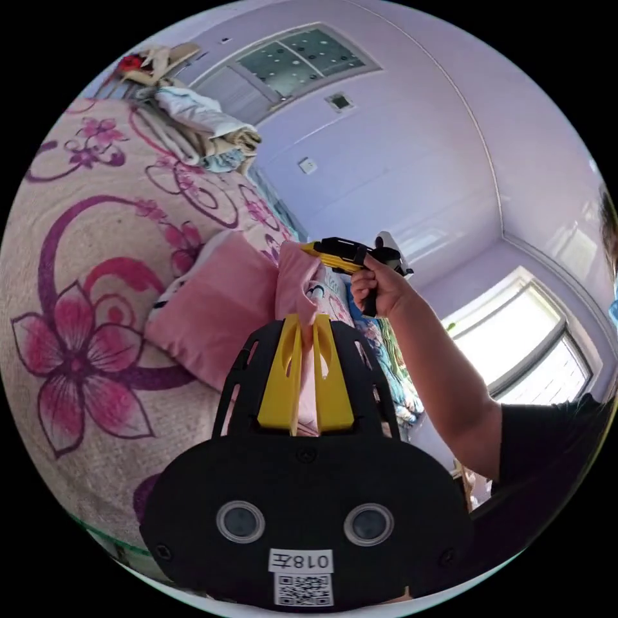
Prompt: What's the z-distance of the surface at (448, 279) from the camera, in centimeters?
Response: 197.2 cm

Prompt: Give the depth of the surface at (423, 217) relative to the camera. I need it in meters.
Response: 1.583 m

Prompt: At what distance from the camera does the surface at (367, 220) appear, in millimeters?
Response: 1631 mm

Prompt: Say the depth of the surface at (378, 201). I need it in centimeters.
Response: 151.0 cm

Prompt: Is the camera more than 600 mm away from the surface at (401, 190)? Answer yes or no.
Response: Yes

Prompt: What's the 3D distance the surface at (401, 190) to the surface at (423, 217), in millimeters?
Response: 406 mm

